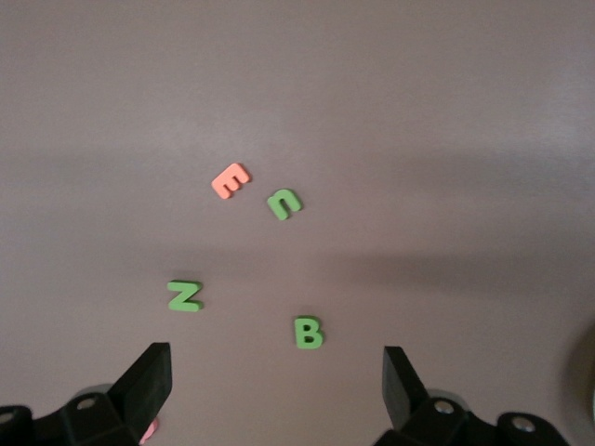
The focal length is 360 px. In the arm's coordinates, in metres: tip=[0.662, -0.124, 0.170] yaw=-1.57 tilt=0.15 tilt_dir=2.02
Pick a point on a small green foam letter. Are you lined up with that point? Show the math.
Small green foam letter: at (309, 334)
Going straight down, the gripper lands at: (315, 265)
Offset right in the image ≈ -0.006 m
Offset up in the image ≈ -0.066 m
Image right, in the arm's axes = (cos(yaw), sin(yaw)) = (cos(-1.57), sin(-1.57)) = (0.001, -1.000)
Image up, in the arm's axes = (-sin(yaw), cos(yaw)) = (1.000, 0.001)
Move = offset right * image right + offset up * image up = -0.006 * (0.001, -1.000) + (-0.066) * (1.000, 0.001) = (-0.066, 0.006) m
Goal = tip + move = (0.662, -0.124) + (-0.066, 0.006) = (0.596, -0.118) m
Distance to move = sqrt((-0.066)^2 + 0.006^2) = 0.066 m
Lined up (within 0.02 m)? 0.066 >= 0.02, so no
